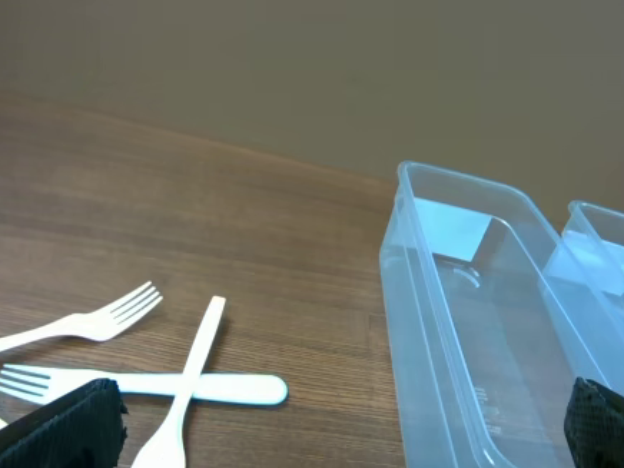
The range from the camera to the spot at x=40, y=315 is 315 mm.
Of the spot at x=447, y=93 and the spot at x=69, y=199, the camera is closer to the spot at x=69, y=199.
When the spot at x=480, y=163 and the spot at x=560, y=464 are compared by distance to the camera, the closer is the spot at x=560, y=464.
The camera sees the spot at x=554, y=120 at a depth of 565 mm.
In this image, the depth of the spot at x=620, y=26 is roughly 499 mm.
